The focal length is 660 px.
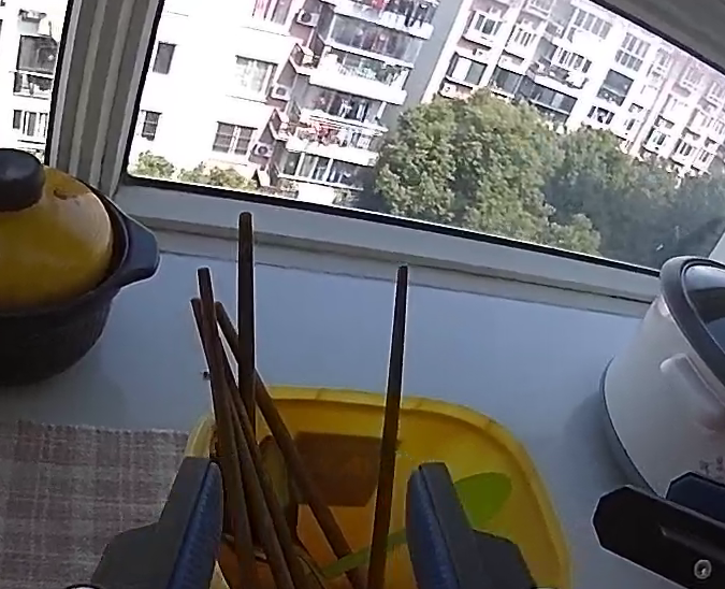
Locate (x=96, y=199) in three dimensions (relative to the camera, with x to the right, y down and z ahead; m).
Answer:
(-0.176, -0.064, 0.413)

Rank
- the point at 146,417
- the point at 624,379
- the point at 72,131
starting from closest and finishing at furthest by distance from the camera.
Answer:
1. the point at 146,417
2. the point at 72,131
3. the point at 624,379

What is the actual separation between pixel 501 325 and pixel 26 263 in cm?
44.6

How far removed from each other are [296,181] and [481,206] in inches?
8.08

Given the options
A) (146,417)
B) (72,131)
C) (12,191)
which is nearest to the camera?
(12,191)

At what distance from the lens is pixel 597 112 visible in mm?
651

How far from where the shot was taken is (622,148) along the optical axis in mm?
692

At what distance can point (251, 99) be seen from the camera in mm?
544

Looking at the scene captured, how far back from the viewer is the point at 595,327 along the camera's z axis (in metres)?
0.713

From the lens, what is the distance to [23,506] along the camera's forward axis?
1.011 feet

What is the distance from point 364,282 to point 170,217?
186 mm

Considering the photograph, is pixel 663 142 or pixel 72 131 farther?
pixel 663 142

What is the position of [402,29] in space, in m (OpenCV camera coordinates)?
(0.037, -0.227, 0.539)

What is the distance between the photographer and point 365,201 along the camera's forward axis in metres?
0.649

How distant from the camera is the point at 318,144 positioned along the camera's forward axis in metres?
0.593

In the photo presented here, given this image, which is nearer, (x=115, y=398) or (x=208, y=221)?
(x=115, y=398)

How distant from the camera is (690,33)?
0.561 m

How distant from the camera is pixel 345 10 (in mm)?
514

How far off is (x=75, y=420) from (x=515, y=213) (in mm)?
510

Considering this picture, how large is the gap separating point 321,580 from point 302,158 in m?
0.415

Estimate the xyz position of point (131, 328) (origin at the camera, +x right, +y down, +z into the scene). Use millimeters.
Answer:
(-164, 24, 451)

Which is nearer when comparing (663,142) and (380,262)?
(380,262)

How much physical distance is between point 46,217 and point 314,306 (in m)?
0.252
